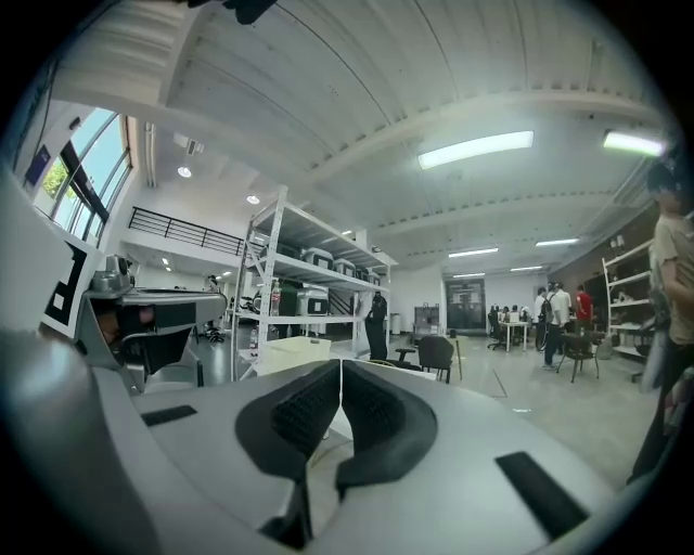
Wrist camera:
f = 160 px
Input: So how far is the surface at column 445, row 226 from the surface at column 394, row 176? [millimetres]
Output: 1813 mm
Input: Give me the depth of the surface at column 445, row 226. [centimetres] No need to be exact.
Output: 303 cm
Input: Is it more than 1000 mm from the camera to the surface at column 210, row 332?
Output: yes
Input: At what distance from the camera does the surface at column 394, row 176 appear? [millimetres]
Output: 1972 mm
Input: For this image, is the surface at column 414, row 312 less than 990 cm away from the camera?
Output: yes
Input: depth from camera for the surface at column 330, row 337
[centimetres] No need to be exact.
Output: 474 cm
